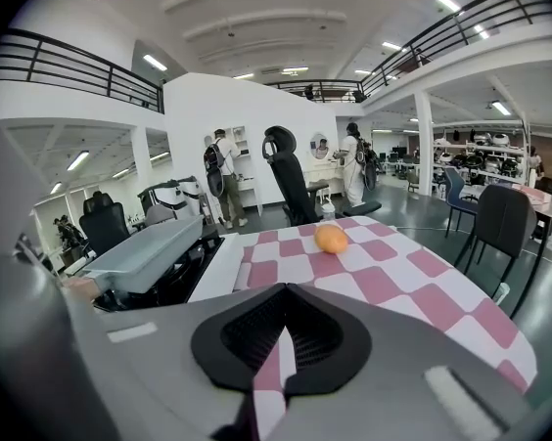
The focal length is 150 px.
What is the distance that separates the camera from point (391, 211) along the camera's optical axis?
2166 mm

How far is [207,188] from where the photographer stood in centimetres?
329.8

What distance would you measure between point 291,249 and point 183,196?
2919 millimetres

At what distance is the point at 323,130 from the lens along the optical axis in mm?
2923

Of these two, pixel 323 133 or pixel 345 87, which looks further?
pixel 345 87

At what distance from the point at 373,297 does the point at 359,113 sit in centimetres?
567.0

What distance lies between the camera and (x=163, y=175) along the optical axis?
524.4 cm

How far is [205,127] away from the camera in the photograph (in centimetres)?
284.3

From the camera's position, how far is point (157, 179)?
17.315 feet

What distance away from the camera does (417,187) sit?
261.6 cm

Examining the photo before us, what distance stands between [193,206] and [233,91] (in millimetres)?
2681

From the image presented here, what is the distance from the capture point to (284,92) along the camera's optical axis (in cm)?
257.7

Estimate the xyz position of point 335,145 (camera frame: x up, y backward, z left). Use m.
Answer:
(1.773, -3.060, -1.370)

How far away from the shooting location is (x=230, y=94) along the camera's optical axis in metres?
2.584

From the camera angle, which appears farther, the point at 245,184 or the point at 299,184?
the point at 245,184

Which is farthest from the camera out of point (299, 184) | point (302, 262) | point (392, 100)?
point (392, 100)

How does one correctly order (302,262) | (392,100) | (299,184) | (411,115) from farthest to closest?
(411,115), (392,100), (299,184), (302,262)

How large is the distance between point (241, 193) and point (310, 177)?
159.7 centimetres

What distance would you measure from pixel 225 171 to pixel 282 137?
1864 millimetres

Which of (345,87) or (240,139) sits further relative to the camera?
(345,87)

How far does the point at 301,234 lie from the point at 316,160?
3.148m

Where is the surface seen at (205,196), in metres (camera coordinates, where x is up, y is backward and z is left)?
(0.507, -2.972, 1.503)

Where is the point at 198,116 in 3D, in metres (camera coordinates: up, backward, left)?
(2.335, -2.765, 1.820)
